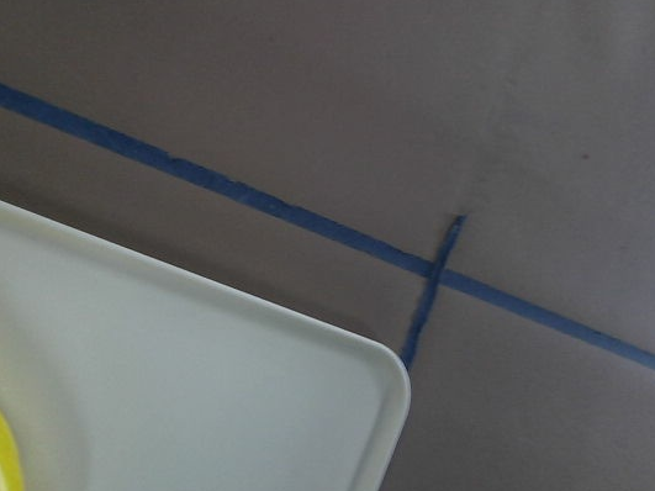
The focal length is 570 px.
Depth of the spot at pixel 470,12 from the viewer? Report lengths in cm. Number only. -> 33.3
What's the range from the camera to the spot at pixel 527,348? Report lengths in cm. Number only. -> 35.3
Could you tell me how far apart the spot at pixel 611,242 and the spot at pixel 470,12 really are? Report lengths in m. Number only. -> 0.175
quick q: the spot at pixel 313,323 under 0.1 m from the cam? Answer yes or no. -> No.
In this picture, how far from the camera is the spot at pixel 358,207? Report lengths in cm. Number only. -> 31.4
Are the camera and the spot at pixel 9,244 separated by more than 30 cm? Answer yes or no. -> No.
